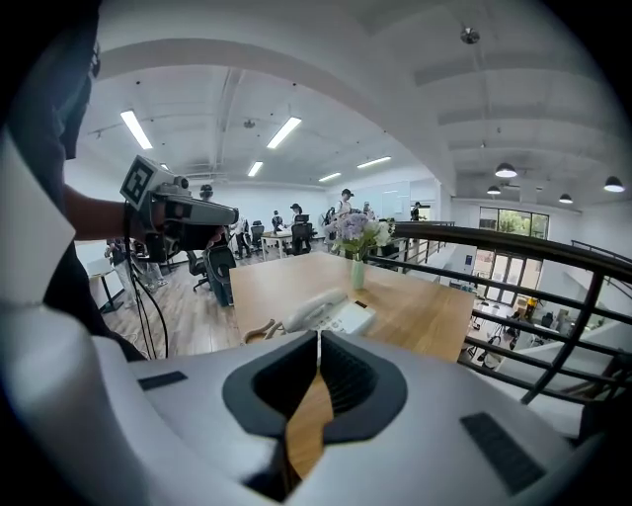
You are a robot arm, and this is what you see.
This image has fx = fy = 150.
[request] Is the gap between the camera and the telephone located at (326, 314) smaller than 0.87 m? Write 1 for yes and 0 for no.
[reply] 1
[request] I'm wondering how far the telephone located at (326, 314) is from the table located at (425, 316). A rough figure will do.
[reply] roughly 0.3 m
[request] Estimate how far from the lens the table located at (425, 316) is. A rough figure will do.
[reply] roughly 0.4 m
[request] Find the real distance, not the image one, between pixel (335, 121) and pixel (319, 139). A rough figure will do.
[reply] roughly 0.9 m
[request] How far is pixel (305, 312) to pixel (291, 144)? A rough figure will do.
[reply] roughly 5.0 m
